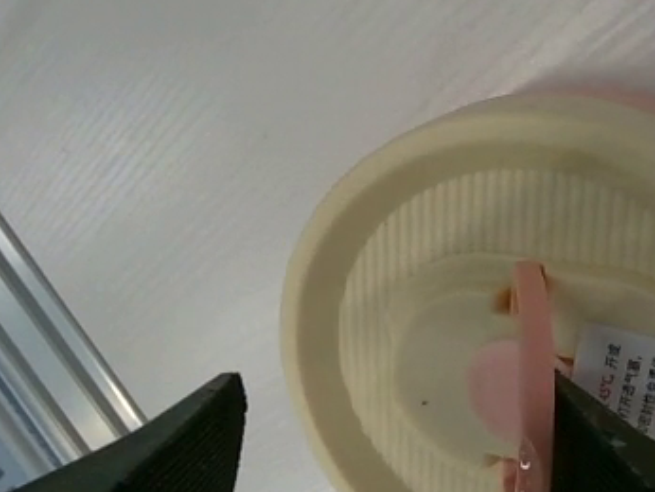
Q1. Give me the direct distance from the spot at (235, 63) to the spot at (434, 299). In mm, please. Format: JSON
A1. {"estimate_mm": 121}

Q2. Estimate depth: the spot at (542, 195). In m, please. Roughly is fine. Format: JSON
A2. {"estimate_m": 0.14}

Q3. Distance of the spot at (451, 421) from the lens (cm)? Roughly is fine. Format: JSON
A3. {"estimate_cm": 16}

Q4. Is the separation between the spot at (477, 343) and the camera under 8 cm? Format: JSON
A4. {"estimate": false}

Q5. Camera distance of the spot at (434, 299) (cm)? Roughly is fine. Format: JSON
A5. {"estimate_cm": 15}

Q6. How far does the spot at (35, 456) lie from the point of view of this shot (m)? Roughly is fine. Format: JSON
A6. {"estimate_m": 0.36}

